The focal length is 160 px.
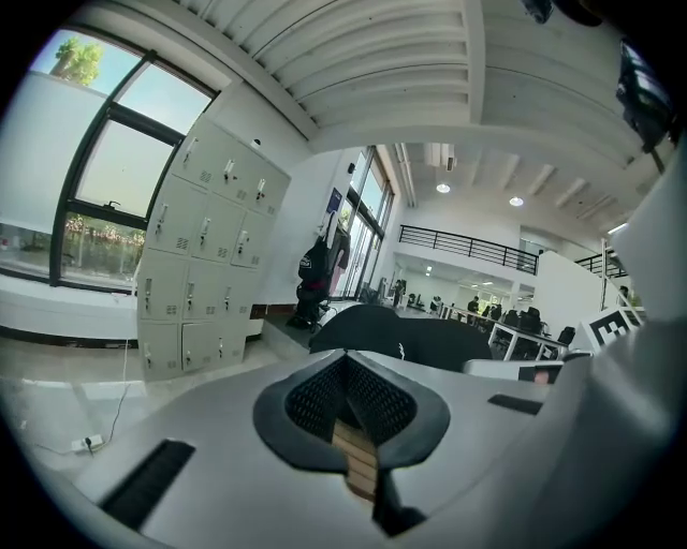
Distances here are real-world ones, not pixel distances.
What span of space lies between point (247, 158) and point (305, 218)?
1320 millimetres

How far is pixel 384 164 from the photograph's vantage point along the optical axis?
464.8cm

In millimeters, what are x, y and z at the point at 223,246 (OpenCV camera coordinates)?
(-872, -185, 1017)

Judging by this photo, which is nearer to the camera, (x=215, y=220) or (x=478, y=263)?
(x=215, y=220)

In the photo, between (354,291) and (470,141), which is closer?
(470,141)

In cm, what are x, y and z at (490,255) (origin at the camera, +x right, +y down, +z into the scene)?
(593.3, -64.1, 525.4)

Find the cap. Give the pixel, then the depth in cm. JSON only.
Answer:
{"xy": [399, 340], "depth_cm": 18.4}

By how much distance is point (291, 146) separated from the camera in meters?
1.67

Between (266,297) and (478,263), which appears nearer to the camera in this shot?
(266,297)

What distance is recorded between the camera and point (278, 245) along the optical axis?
1.98 meters

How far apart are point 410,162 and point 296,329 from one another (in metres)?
6.35

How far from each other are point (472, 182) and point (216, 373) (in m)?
8.97

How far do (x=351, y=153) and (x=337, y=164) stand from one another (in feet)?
1.72

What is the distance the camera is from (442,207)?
6.30m

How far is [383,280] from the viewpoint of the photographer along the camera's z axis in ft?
22.08

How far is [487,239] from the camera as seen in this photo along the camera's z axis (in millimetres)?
5311

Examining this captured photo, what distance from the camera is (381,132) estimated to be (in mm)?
1377

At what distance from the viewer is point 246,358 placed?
1452 millimetres
